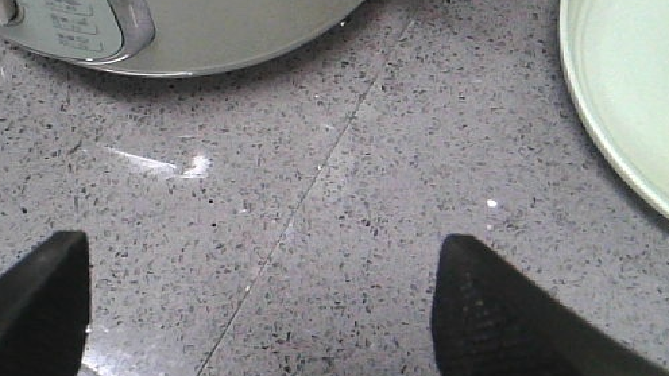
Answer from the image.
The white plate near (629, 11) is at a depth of 13.3 inches.
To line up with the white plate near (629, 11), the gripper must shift right.
